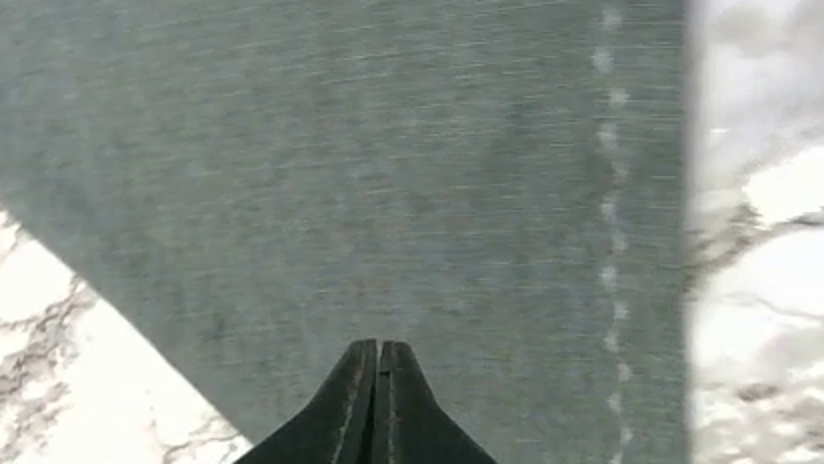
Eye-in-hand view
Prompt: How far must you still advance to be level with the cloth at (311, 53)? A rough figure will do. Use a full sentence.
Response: The forward offset of the cloth at (311, 53) from the gripper's fingertips along the gripper's pointing direction is 13 cm.

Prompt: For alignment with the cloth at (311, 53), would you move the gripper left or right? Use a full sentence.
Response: With respect to the fingers, the cloth at (311, 53) is located on the left.

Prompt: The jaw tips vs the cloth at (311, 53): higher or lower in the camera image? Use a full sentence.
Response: The jaw tips are lower in the camera image.

